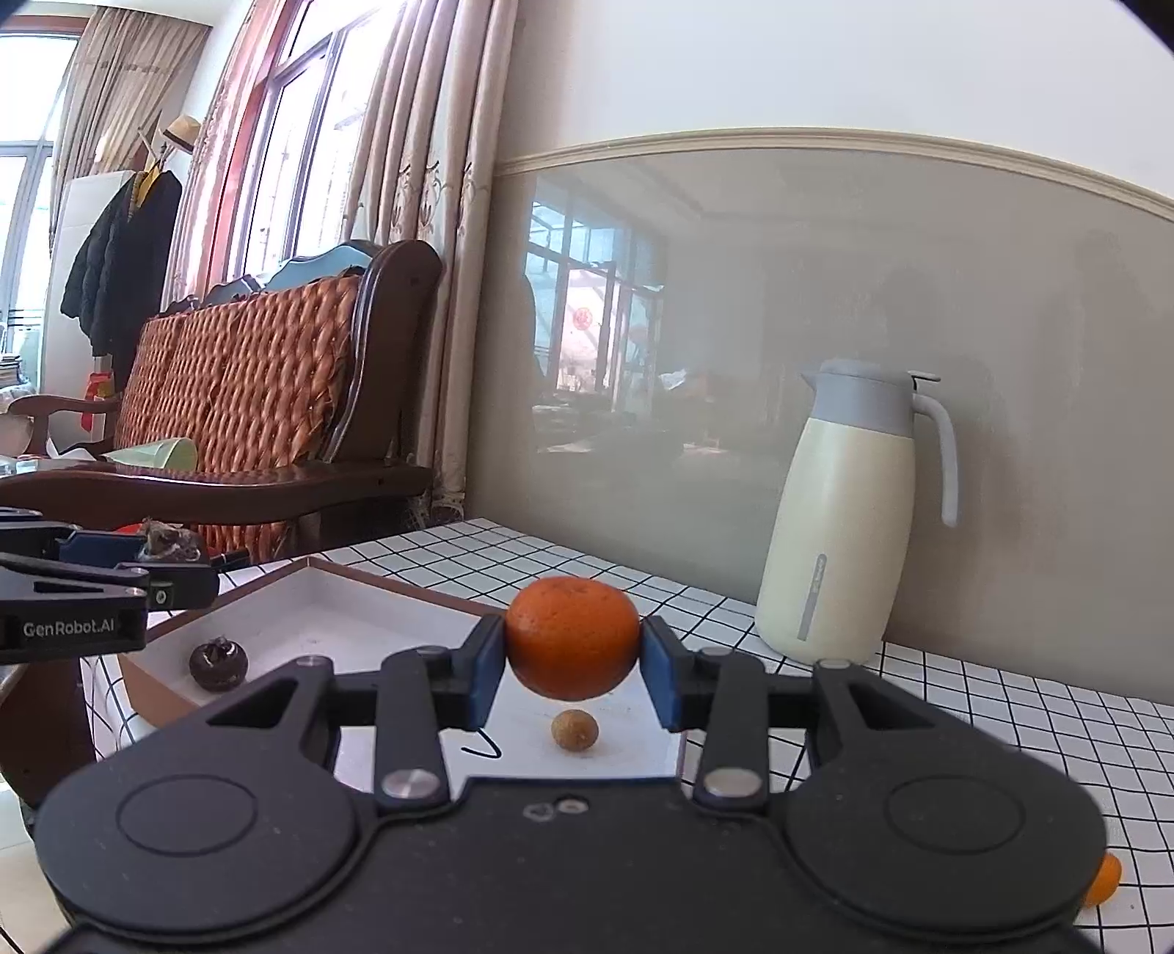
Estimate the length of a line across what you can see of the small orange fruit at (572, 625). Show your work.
Actual size ≈ 3.2 cm
Opposite edges: (572, 577), (572, 701)
Apparent size = 701 - 577 = 124 px
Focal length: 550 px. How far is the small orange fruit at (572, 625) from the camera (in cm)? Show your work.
Depth = focal length · actual size / apparent size = 550 · 3.2 / 124 = 14.2 cm
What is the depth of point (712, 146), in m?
0.576
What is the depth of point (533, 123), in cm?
73.6
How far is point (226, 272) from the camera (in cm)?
164.5
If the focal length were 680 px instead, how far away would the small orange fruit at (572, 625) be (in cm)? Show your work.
Depth = focal length · actual size / apparent size = 680 · 3.2 / 124 = 17.5 cm
